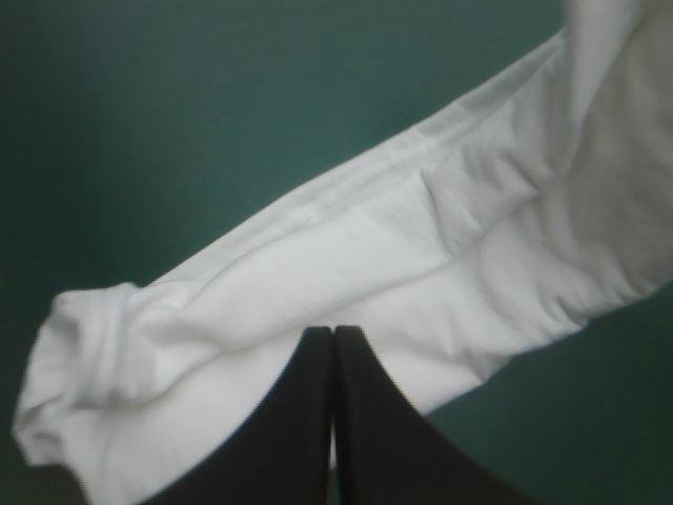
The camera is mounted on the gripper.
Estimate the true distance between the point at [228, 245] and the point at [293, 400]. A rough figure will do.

20 centimetres

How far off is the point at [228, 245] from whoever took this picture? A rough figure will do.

28 centimetres

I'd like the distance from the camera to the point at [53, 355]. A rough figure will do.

26 centimetres

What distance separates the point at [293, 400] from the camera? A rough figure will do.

8 centimetres

